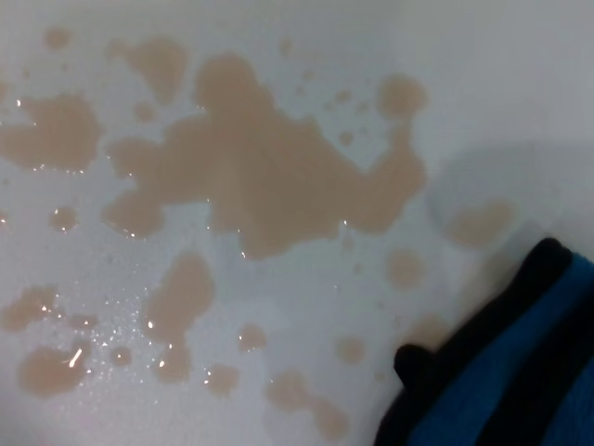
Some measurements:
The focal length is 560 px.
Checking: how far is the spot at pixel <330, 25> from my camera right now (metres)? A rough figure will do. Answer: About 0.19 m
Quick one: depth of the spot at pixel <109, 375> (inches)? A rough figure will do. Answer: About 8 in
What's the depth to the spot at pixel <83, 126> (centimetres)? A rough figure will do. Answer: About 19 cm
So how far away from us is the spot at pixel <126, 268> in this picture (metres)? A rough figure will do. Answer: About 0.19 m
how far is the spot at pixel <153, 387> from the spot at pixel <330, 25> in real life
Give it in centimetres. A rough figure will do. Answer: About 14 cm
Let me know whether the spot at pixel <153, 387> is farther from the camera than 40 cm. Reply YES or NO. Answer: NO
